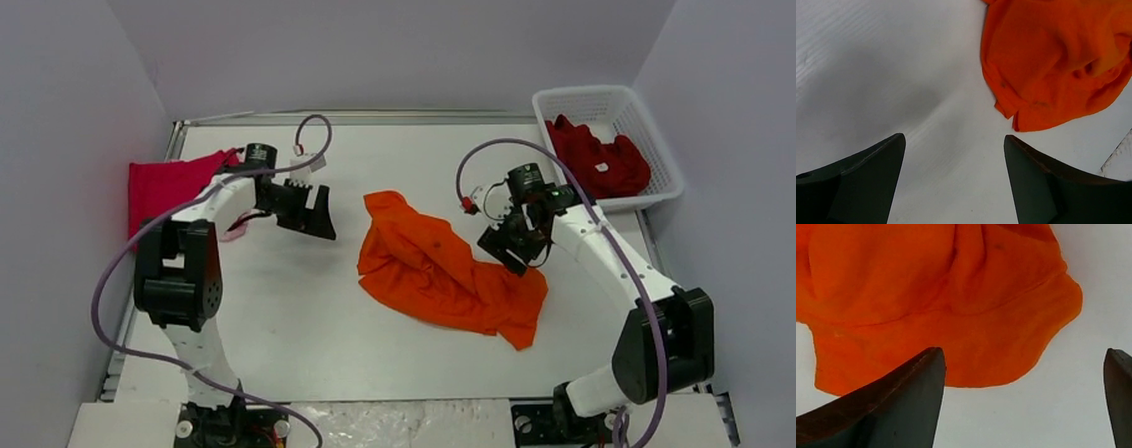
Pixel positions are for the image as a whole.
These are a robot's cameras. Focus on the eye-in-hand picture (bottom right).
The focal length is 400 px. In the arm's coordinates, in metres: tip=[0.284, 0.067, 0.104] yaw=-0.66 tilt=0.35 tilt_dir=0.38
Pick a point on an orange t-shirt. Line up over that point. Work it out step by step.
Orange t-shirt: at (894, 240)
Spot straight below the gripper: (1001, 278)
Gap right in the image ~ -0.047 m
Gap up in the image ~ 0.024 m
Image right, in the arm's axes = (cos(yaw), sin(yaw)) = (cos(-0.66), sin(-0.66)) = (0.790, -0.613)
Image up, in the arm's axes = (-sin(yaw), cos(yaw)) = (0.613, 0.790)
Move = gap right * image right + gap up * image up = -0.047 * (0.790, -0.613) + 0.024 * (0.613, 0.790) = (-0.022, 0.048) m
New position = tip + move = (0.284, 0.067) + (-0.022, 0.048) = (0.262, 0.115) m
Distance to move = sqrt((-0.022)**2 + 0.048**2) = 0.053 m
Lined up to begin with (within 0.02 m)? 0.053 >= 0.02, so no
